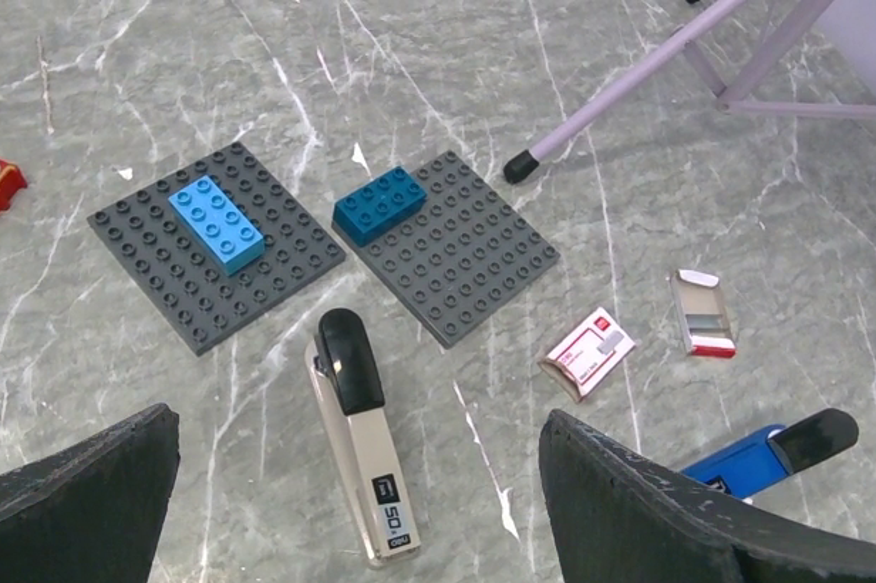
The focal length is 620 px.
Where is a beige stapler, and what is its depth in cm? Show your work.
Pixel: (346, 380)
Opposite edges: (325, 313), (399, 560)
Apparent size = √((399 − 325)² + (560 − 313)²) = 258 px
Real size ≈ 14.5 cm
Depth = focal length × real size ÷ apparent size = 620 × 14.5 ÷ 258 = 34.8 cm
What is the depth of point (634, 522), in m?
0.093
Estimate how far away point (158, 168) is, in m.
0.458
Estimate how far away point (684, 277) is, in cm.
49.3
